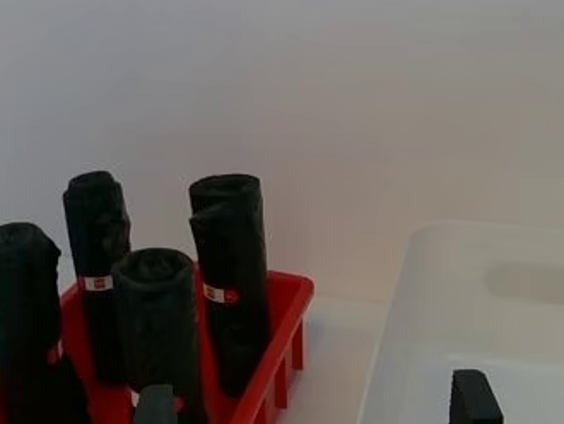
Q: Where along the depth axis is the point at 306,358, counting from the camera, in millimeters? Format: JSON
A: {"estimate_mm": 544}
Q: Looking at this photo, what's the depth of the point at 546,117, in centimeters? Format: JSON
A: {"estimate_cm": 50.6}
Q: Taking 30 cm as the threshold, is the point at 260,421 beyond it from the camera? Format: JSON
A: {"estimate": true}
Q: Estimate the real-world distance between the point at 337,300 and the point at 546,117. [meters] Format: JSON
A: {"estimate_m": 0.248}
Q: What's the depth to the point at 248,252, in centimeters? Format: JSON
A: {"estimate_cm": 44.6}
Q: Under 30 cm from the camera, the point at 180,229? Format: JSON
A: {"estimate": false}
